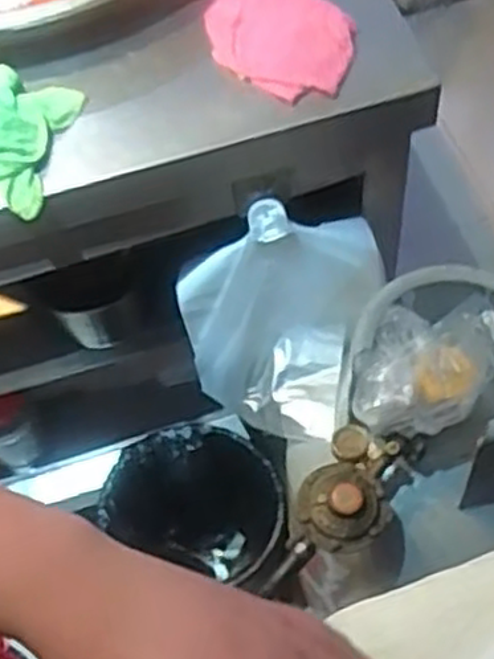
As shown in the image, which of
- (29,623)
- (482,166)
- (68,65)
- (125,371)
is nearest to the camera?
(29,623)

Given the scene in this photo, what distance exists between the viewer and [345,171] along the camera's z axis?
89.9 cm

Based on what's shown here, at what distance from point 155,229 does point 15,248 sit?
132 mm

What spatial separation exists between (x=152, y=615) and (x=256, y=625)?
0.040 metres

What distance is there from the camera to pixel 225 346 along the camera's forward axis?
1.034 meters

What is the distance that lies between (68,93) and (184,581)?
60.7 centimetres

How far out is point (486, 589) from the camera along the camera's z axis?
45.7 cm

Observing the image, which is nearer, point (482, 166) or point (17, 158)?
point (17, 158)

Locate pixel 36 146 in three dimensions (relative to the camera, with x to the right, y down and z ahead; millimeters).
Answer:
(-182, -156, 800)

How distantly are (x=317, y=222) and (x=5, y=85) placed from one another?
321 mm

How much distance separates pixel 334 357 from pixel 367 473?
0.575 ft

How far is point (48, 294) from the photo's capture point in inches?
40.18

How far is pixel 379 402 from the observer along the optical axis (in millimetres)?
803

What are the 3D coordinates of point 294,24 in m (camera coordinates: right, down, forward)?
(0.046, -0.282, 0.864)

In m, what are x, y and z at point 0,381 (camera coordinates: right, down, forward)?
(-0.297, 0.065, 1.085)

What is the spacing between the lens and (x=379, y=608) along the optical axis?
18.29 inches

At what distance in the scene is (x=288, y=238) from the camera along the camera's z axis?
916mm

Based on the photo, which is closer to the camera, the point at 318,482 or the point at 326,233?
the point at 318,482

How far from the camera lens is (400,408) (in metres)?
0.808

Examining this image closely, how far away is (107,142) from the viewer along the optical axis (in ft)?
2.720

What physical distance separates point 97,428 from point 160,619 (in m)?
1.065

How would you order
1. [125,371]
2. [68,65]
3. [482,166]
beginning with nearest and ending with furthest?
[68,65] < [125,371] < [482,166]

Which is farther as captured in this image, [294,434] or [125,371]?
[125,371]
